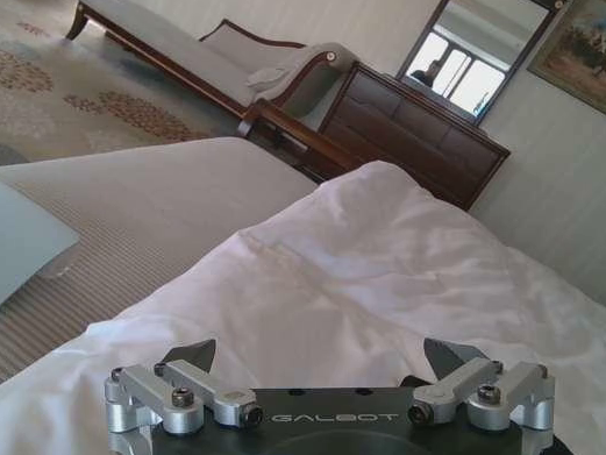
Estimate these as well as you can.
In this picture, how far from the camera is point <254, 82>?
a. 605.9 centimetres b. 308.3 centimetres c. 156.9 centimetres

b

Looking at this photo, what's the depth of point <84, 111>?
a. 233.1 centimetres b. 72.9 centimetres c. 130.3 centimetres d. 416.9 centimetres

a

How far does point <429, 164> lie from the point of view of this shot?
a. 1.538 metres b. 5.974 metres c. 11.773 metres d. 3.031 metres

d

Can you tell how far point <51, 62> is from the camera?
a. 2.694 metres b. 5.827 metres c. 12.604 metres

a

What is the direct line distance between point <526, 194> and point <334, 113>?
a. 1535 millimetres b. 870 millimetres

a

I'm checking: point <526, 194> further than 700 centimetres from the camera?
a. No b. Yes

a

